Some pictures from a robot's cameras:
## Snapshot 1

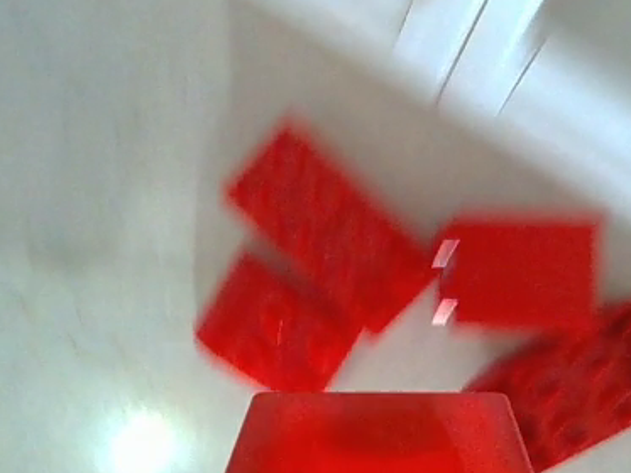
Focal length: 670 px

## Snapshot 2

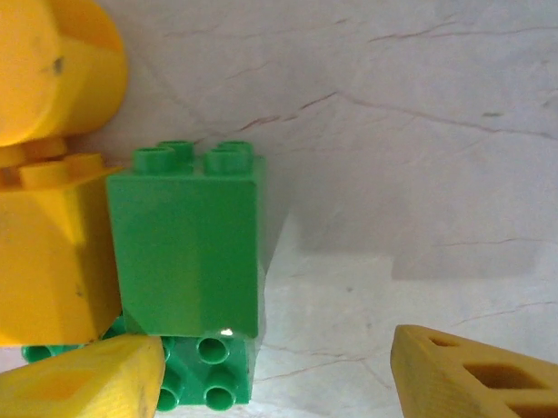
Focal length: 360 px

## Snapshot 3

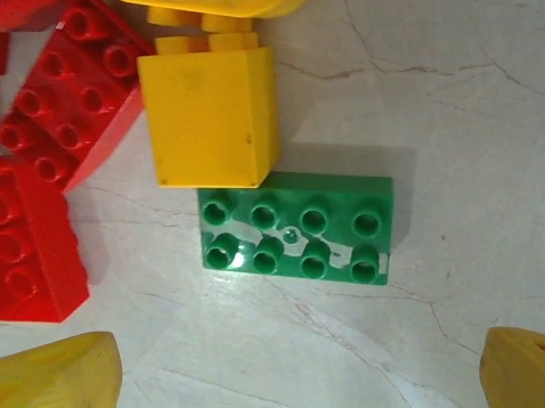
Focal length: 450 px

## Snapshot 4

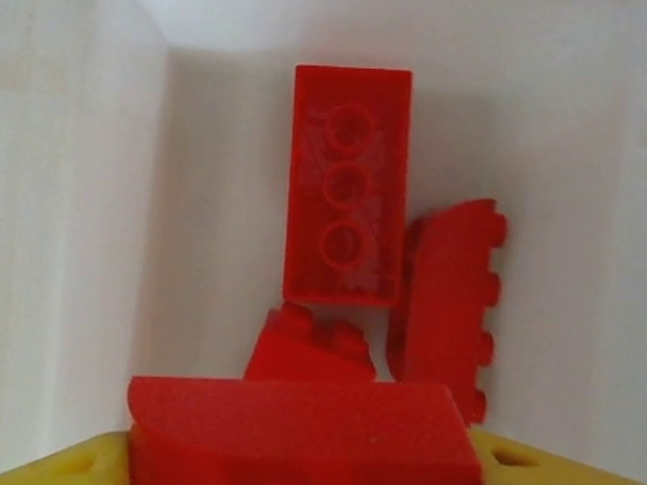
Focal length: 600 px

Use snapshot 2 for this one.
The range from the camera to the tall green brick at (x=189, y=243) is 3 in.
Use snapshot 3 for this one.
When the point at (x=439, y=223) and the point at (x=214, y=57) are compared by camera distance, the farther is the point at (x=439, y=223).
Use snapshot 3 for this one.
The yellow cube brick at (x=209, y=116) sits 5 in from the camera.
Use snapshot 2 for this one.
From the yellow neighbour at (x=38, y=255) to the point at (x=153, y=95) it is 2 in.
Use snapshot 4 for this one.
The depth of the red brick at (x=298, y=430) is 3 in.
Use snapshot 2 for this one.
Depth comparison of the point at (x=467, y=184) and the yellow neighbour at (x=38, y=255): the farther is the point at (x=467, y=184).
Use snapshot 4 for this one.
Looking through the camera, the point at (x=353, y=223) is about 6 in away.
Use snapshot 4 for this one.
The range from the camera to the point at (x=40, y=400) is 4 in.
